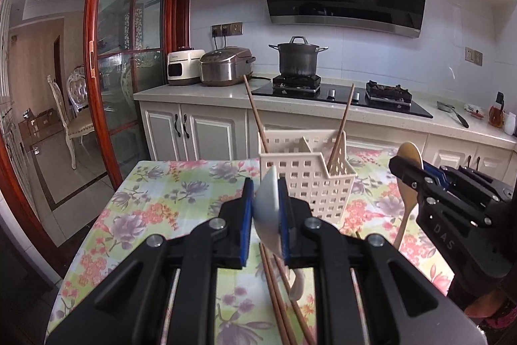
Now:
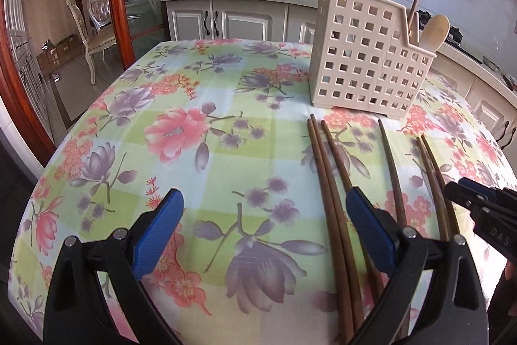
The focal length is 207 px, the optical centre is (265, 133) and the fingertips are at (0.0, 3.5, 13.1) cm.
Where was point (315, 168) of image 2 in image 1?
[265, 278]
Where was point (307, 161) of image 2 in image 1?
[259, 273]
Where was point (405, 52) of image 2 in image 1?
[328, 182]
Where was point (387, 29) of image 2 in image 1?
[309, 173]
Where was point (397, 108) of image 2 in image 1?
[332, 217]
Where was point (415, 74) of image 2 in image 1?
[341, 193]
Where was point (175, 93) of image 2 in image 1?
[161, 223]
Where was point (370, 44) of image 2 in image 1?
[297, 186]
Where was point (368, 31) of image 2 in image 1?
[294, 178]
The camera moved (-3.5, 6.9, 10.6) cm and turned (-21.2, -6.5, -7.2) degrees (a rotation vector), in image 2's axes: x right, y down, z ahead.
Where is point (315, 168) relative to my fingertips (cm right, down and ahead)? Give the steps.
Same point in image 1: (265, 278)
Lens distortion: too large to triangulate
Depth by eye: about 18.4 cm
Right of the camera: about 4.6 cm
Down from the camera: about 3.1 cm
From the fingertips = (right, down, depth) - fingertips = (4.6, 3.1, 18.4) - (0.0, 3.5, 13.1) = (4.6, -0.4, 5.3) cm
Between the fingers? no
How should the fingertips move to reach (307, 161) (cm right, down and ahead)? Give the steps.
Same point in image 1: (259, 273)
Lens distortion: too large to triangulate
Depth by eye: about 19.0 cm
Right of the camera = (x - centre x) * depth / focal length = (307 - 265) * 19.0 / 207 = 3.9 cm
Down from the camera = (y - centre y) * depth / focal length = (161 - 133) * 19.0 / 207 = 2.6 cm
From the fingertips = (right, down, depth) - fingertips = (3.9, 2.6, 19.0) - (0.0, 3.5, 13.1) = (3.9, -0.9, 5.9) cm
Between the fingers? no
